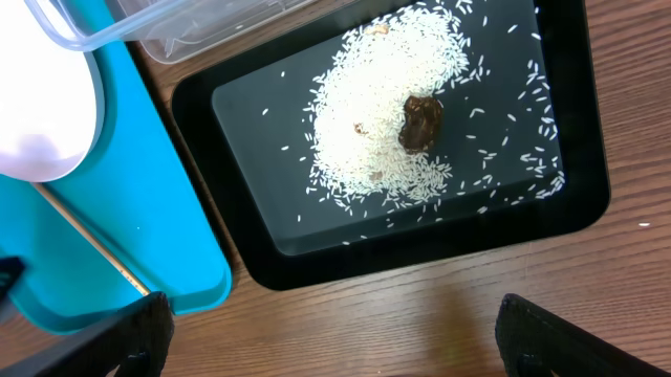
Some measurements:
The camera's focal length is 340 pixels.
- gap between jaw tips and the black tray at (291, 258), in mm? Answer in a sentence.
- Distance is 234 mm.
